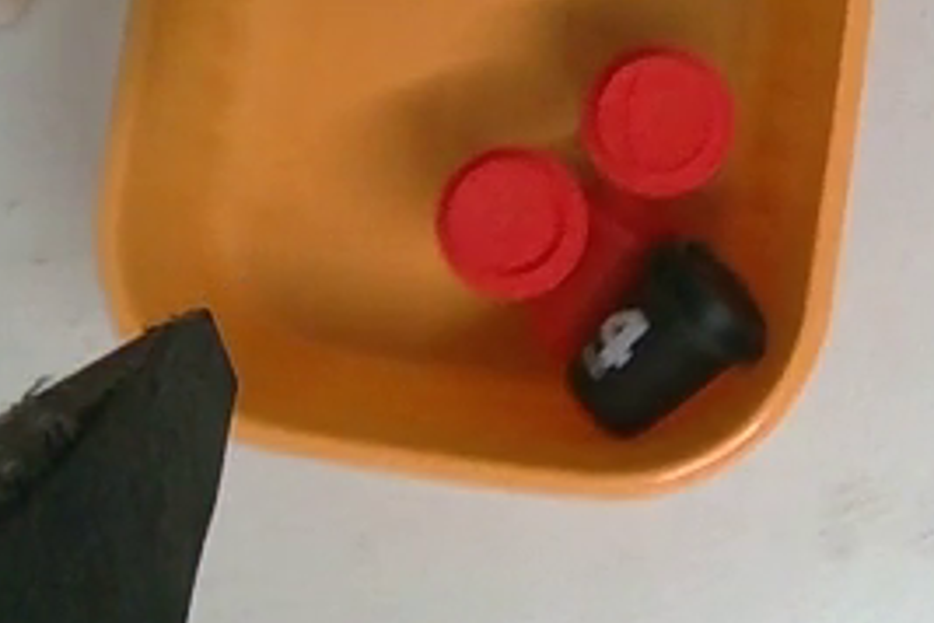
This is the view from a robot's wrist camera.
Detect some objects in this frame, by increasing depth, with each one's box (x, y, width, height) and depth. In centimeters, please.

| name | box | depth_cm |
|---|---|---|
| black plastic cup | [567, 242, 203, 196] | 31.0 |
| red plastic cup | [437, 150, 154, 151] | 32.5 |
| red plastic cup | [581, 49, 154, 151] | 32.7 |
| red plastic cup | [528, 189, 140, 171] | 33.1 |

